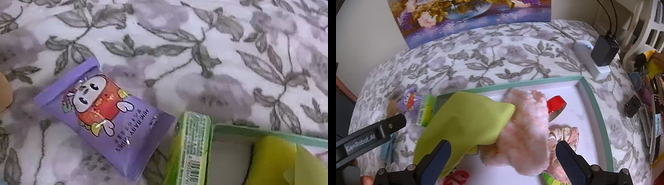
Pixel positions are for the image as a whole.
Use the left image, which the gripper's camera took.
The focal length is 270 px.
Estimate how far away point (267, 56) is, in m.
0.27
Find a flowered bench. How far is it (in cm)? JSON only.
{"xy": [82, 9], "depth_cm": 26.4}
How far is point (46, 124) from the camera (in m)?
0.23
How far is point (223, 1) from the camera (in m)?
0.30
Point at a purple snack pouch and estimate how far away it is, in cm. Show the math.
Location: (102, 119)
Edge pixels: (60, 77), (154, 150)
Span in the image = √((154 - 60)² + (150 - 77)²) = 119 px
Actual span ≈ 9.6 cm
Distance = focal length · actual span / span in the image = 270 · 9.6 / 119 = 21.8 cm
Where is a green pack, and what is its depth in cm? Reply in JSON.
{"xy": [186, 163], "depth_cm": 17.1}
